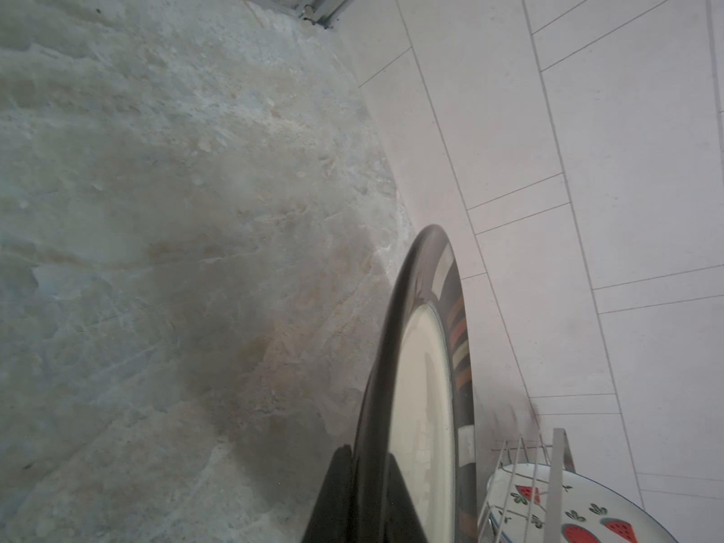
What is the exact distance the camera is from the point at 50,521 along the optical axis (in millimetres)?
103

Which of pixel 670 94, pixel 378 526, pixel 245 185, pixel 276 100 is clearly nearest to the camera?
pixel 378 526

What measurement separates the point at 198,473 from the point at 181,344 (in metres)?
0.06

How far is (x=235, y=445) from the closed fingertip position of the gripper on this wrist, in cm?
10.6

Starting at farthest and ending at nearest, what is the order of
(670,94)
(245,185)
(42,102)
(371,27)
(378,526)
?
(371,27) > (670,94) > (245,185) > (42,102) > (378,526)

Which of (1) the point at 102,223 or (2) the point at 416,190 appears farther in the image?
(2) the point at 416,190

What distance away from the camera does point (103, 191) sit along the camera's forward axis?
14.5cm

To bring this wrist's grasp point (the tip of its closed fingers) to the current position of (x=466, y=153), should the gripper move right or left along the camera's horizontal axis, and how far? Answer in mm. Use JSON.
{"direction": "right", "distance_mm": 145}

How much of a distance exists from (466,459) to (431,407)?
67 mm

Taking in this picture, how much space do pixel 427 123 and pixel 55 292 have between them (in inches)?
16.83

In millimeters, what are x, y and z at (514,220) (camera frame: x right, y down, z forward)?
(214, -66, 436)

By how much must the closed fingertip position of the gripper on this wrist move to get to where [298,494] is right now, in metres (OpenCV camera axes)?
(-0.039, 0.079, 0.097)

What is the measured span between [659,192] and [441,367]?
364 mm

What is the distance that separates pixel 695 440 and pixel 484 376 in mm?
296

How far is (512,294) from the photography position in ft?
1.56

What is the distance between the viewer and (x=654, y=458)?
480 mm

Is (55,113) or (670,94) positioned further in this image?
(670,94)

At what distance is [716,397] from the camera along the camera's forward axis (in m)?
0.41

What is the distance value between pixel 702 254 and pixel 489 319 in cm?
25.5

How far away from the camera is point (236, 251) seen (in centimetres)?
19.5

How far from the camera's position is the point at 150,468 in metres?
0.13

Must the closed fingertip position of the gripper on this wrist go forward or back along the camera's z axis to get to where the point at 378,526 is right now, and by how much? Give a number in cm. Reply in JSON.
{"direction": "back", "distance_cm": 2.9}

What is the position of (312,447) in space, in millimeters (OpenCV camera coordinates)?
(-35, 116, 206)

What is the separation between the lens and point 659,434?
0.46 m

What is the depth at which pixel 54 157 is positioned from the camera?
0.13 metres

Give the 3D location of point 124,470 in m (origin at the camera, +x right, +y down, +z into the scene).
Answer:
(-0.102, 0.080, 0.124)

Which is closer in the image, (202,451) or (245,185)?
(202,451)
